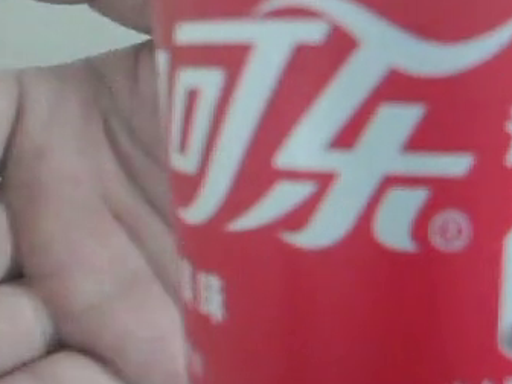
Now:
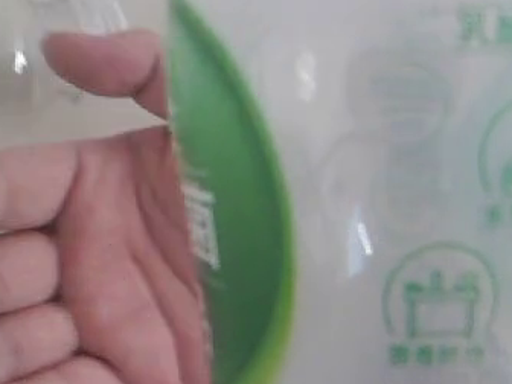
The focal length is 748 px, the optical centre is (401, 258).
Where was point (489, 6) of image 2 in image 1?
out of view
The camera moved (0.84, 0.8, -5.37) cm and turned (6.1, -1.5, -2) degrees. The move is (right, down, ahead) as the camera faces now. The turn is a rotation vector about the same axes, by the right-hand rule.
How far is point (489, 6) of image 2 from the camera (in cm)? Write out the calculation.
Match in image 1: out of view, so can't triangulate
Depth by eye ≈ 7.2 cm
